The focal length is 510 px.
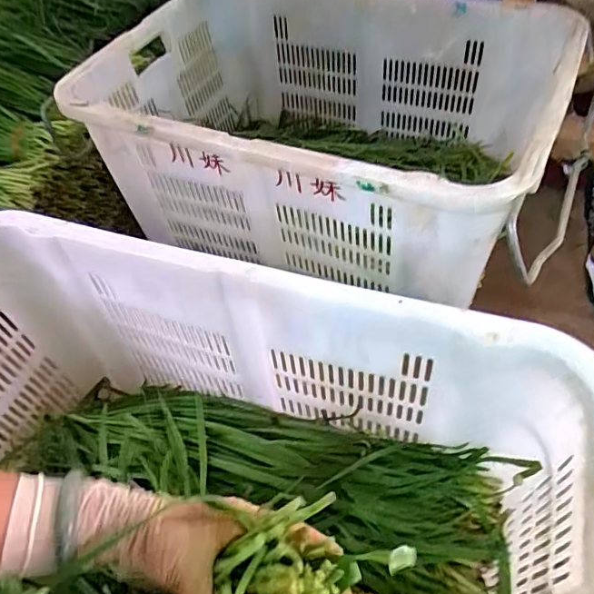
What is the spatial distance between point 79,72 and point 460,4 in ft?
2.10

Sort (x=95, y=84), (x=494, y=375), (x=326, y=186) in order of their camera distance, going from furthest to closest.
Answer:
1. (x=95, y=84)
2. (x=326, y=186)
3. (x=494, y=375)

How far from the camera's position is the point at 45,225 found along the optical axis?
563mm

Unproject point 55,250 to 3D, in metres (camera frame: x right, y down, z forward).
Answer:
(-0.265, -0.051, 0.567)

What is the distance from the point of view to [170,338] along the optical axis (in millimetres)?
636

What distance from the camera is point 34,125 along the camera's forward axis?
0.88 metres

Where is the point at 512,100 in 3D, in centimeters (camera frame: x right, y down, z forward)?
(39.6, -36.1, 94.2)

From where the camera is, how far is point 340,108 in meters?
1.12

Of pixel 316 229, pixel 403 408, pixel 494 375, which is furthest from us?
pixel 316 229

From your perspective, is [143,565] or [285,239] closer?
[143,565]

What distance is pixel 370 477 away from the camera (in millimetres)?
587

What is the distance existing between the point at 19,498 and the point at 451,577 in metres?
0.41

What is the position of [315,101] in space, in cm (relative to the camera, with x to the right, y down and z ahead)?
(4.2, -43.6, 114.7)

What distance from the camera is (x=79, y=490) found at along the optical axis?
0.34m

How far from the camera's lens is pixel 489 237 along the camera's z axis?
0.60 m

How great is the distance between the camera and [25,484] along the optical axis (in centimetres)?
33.6

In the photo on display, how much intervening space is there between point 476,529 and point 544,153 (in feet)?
1.36

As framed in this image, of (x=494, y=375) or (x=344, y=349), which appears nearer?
(x=494, y=375)

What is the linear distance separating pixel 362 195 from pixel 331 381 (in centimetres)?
22.2

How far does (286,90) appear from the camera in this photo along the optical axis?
1.16 m

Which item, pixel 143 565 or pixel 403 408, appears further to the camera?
pixel 403 408

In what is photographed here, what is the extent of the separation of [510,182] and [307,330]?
0.27m

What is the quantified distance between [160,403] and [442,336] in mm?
406
